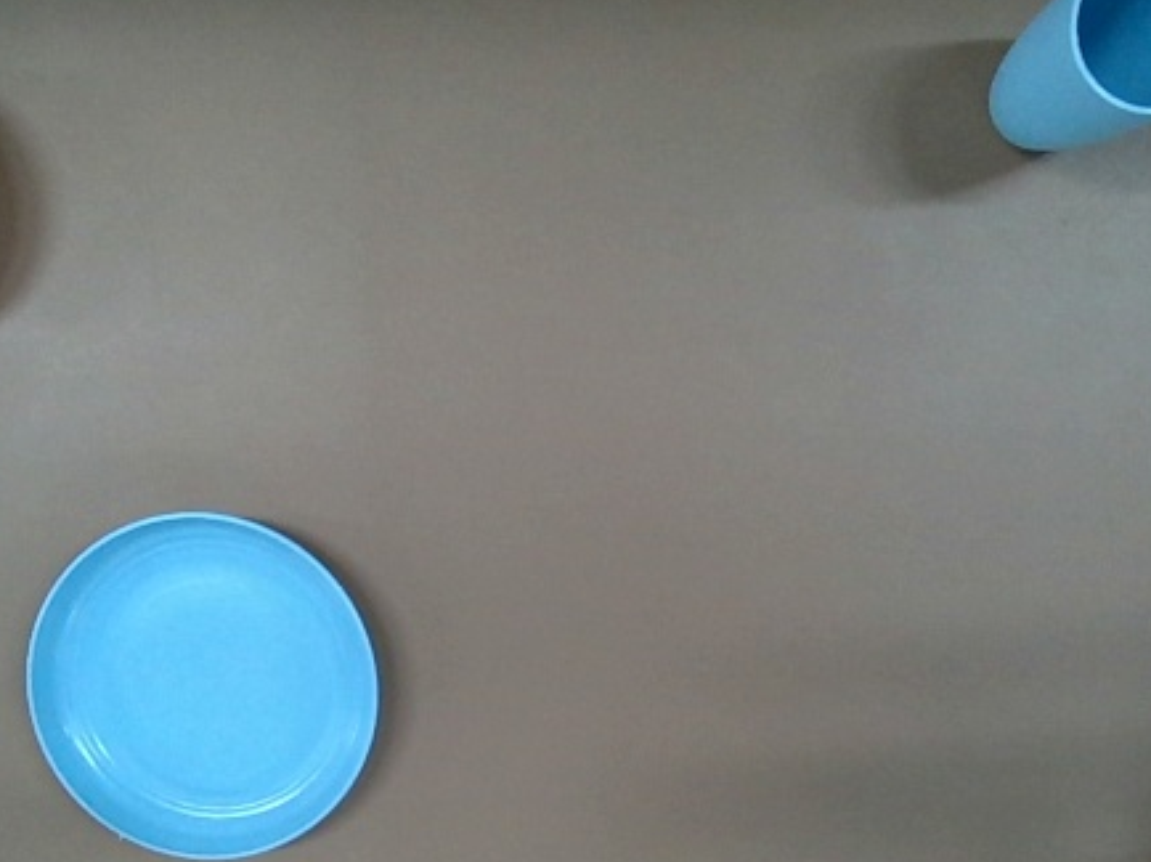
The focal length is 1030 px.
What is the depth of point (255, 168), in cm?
55.1
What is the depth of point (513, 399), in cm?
56.2
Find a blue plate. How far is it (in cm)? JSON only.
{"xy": [200, 685], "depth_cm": 58.9}
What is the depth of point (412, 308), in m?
0.558
